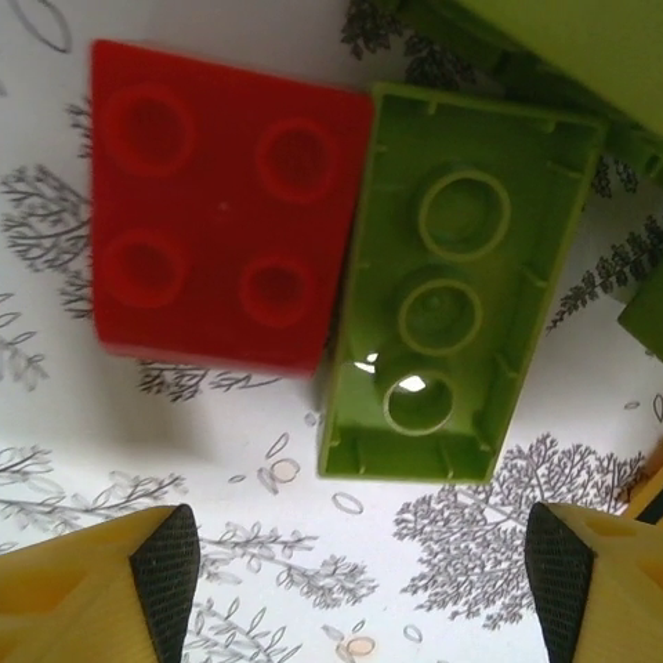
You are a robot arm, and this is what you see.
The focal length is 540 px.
Quick one: tapping the red brick at (223, 207) to move it nearer the lime green brick at (450, 325). left or right side, as seen in the image?
[a] left [b] right

[a] left

Which side of the red brick at (223, 207), left or right in the image, would need padding to protect it from a sideways knock against the lime green brick at (450, 325)?
[a] left [b] right

[b] right

